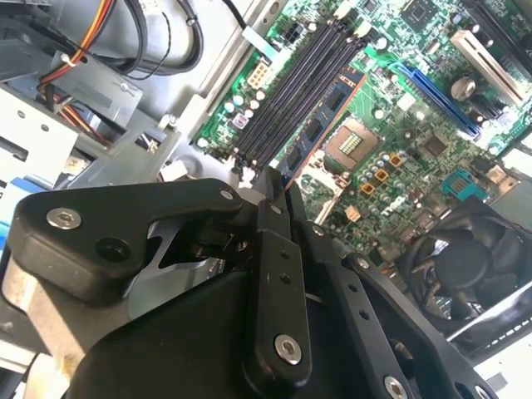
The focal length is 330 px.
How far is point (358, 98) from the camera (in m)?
0.29
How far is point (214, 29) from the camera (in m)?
0.27
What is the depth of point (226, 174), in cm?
32.8
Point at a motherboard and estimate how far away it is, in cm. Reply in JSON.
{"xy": [386, 105], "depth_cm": 29.1}
